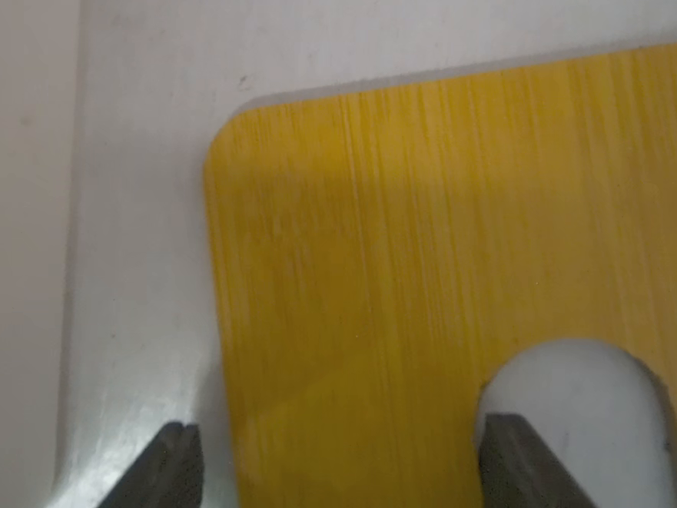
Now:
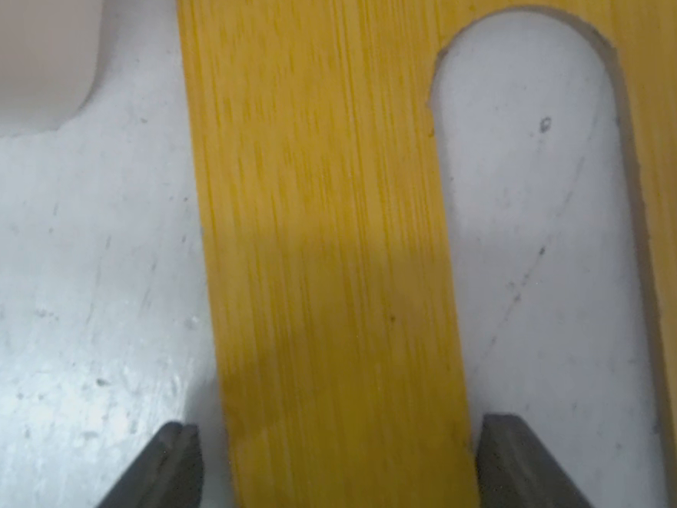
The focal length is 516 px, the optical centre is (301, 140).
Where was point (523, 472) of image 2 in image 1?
on the gripper
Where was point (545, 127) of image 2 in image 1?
out of view
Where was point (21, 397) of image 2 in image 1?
out of view
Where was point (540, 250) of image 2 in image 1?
out of view
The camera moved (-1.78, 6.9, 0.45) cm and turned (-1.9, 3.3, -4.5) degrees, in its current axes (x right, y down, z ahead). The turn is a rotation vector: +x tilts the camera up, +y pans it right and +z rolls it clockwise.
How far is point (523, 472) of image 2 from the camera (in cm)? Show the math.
Same point in image 1: it moves with the camera, so can't triangulate
Depth by eye: about 7.5 cm
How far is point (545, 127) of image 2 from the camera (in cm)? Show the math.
Same point in image 1: out of view, so can't triangulate
Depth by eye: about 9.8 cm
